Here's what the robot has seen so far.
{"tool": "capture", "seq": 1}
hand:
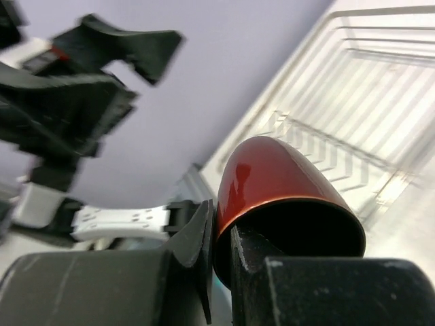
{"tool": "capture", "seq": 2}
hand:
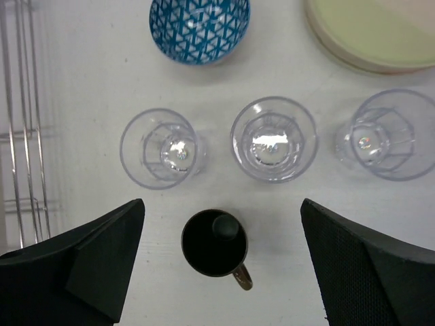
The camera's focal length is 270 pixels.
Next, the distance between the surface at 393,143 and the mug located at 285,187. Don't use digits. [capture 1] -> four hundred twenty-seven millimetres
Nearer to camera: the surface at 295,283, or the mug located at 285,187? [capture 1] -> the surface at 295,283
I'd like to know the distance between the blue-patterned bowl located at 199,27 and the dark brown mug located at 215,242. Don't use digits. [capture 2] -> two hundred seventy-five millimetres
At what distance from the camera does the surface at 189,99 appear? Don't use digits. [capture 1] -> seven hundred forty-nine millimetres
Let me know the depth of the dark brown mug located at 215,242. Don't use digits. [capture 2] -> three hundred twenty-three millimetres
